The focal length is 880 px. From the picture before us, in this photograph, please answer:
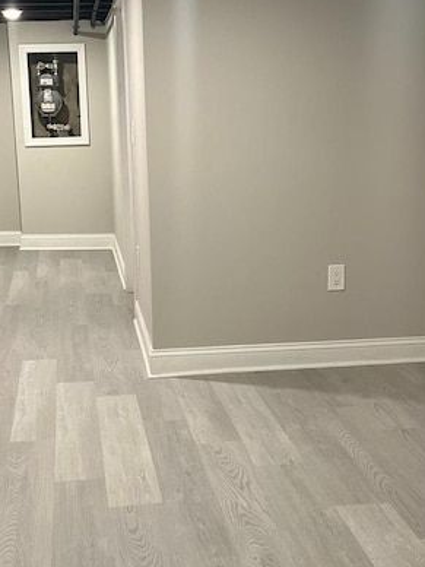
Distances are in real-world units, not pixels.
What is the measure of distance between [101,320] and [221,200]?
64.1 inches

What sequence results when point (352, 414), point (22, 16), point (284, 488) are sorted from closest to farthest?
point (284, 488)
point (352, 414)
point (22, 16)

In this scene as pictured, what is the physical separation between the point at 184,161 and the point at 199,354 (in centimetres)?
95

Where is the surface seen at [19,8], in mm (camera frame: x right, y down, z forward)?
(-1535, -2182, 7003)

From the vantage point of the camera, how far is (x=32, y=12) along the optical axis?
750cm

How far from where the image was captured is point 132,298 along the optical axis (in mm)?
6125

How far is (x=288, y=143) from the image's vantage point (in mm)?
4250

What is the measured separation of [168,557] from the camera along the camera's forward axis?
8.50ft

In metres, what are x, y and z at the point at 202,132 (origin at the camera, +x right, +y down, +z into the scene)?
(-0.05, -0.71, 4.18)

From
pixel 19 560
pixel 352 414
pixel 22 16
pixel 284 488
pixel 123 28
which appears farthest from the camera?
pixel 22 16

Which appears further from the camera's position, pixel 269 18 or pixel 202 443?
pixel 269 18

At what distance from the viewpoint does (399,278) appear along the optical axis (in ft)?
14.7

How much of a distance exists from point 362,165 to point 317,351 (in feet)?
3.10

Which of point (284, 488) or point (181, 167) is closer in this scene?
point (284, 488)

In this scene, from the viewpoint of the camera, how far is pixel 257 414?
380 centimetres

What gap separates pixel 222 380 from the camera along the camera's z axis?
14.0 ft

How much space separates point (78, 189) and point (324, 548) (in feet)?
20.5

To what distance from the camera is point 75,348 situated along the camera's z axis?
16.1 ft

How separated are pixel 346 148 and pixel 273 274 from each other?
0.70m

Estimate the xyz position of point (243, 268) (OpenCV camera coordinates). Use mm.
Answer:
(148, -73, 4333)

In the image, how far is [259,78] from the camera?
4.18 meters

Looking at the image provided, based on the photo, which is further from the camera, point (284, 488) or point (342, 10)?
point (342, 10)

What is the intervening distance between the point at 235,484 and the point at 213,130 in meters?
1.80
